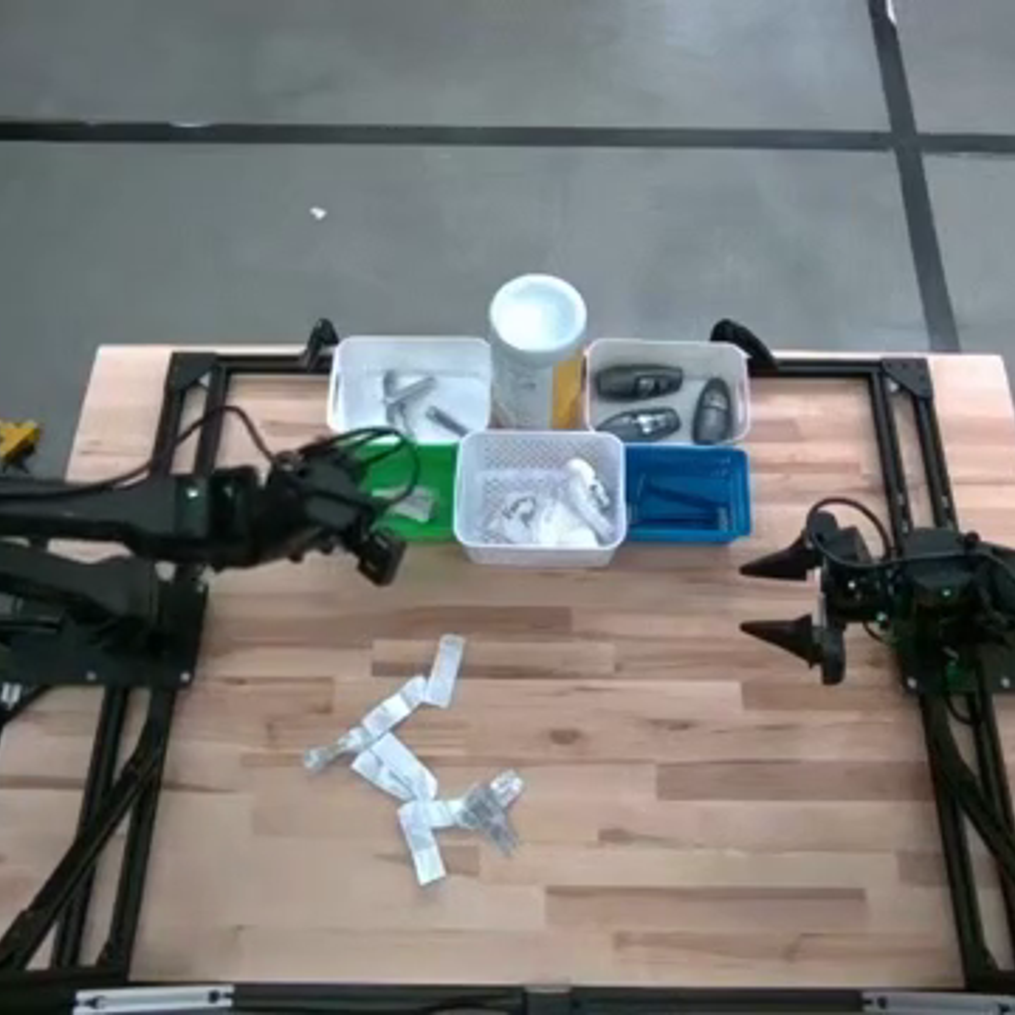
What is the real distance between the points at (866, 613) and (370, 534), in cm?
49.7
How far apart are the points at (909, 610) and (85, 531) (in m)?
0.76
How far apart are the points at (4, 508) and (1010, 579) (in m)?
0.89
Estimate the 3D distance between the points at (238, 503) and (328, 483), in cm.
8.0
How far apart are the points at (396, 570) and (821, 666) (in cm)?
42.3
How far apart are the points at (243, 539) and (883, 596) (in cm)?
60.5
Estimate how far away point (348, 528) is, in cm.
90.6
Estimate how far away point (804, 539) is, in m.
0.95
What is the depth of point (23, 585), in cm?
82.1
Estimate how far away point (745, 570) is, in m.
0.97
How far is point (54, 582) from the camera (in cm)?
84.8
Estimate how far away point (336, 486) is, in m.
0.80
